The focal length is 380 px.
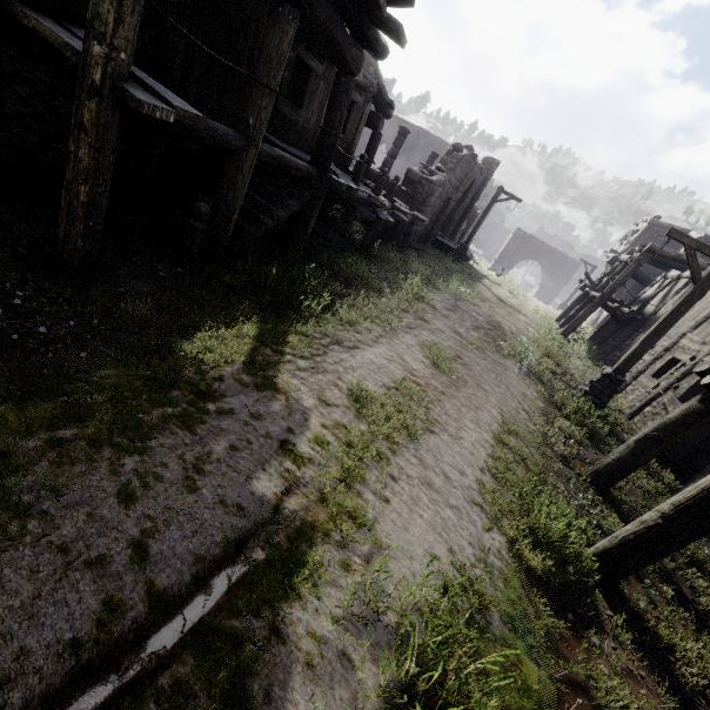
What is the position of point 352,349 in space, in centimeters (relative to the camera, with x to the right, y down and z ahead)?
(-5, -9, 634)

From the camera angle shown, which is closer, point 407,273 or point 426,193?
point 407,273

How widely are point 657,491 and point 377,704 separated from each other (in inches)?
335

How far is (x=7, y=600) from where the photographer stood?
81.2 inches

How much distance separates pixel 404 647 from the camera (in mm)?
2571

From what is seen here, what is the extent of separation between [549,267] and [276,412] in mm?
42714

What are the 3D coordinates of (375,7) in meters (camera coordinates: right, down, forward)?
(0.31, -5.18, 5.63)

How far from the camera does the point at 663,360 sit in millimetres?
12919

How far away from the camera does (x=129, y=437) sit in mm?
3119

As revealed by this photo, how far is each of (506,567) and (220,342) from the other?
14.2 feet

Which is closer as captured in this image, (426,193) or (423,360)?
(423,360)

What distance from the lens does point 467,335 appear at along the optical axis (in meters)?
10.2

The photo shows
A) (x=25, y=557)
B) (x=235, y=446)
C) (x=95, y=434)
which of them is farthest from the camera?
(x=235, y=446)

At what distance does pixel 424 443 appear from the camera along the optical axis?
5113 mm

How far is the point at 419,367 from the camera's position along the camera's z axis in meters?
7.16

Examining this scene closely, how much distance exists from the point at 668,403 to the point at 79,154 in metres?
14.0

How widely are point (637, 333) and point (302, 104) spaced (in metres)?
16.6

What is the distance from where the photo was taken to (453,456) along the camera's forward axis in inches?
202

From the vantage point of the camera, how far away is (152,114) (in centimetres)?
415

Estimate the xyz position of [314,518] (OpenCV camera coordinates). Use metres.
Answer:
(-0.37, 1.49, 3.40)

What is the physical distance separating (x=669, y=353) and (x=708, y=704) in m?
11.9

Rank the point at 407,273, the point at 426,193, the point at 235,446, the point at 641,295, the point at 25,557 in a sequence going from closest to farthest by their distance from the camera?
the point at 25,557, the point at 235,446, the point at 407,273, the point at 426,193, the point at 641,295

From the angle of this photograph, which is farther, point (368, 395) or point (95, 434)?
point (368, 395)
